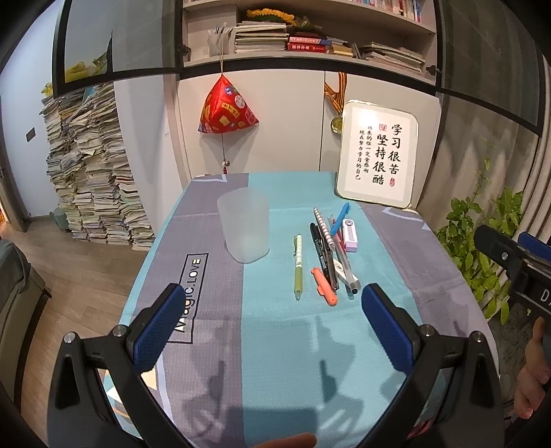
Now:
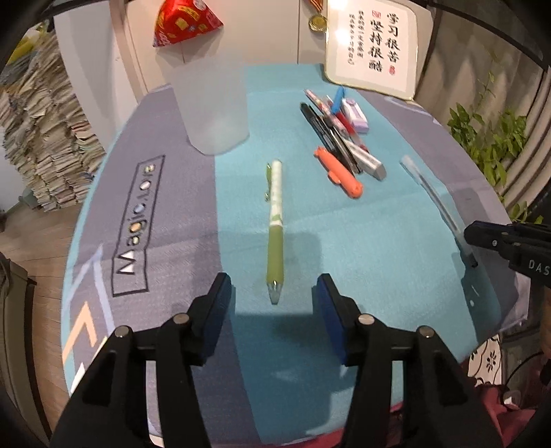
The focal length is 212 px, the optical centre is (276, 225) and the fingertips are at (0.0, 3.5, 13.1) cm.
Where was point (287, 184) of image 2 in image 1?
[289, 292]
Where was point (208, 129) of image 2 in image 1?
[240, 242]
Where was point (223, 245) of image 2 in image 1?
[243, 327]
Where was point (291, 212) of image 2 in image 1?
[289, 312]
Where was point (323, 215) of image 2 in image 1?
[309, 316]
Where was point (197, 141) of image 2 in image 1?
[232, 250]
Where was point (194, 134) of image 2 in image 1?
[230, 244]
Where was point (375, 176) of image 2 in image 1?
[350, 289]
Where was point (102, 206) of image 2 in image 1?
[158, 280]
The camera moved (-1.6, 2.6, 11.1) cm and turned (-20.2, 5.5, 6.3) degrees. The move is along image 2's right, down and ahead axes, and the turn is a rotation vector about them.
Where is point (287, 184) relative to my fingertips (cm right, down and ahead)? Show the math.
Match in image 1: (289, 292)
Lens distortion: too large to triangulate
Estimated depth ≈ 18.7 cm
Right of the camera = (x − centre x) × depth / focal length = (287 − 276) × 18.7 / 212 = 1.0 cm
Down from the camera = (y − centre y) × depth / focal length = (184 − 225) × 18.7 / 212 = -3.6 cm
From the fingertips = (right, down, depth) − fingertips = (1.0, -3.6, 18.7) − (0.0, 3.5, 13.1) = (1.0, -7.1, 5.6) cm
If I closed now, would that point be between the fingertips? no
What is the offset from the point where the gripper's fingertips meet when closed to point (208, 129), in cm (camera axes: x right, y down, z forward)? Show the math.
Match in image 1: (240, 242)
Lens distortion: too large to triangulate
Estimated depth ≈ 18.4 cm
Right of the camera ≈ -6.7 cm
Down from the camera ≈ -9.3 cm
From the fingertips = (right, down, depth) − fingertips = (-6.7, -9.3, 18.4) − (0.0, 3.5, 13.1) = (-6.7, -12.8, 5.3) cm
If I closed now, would that point be between the fingertips? no
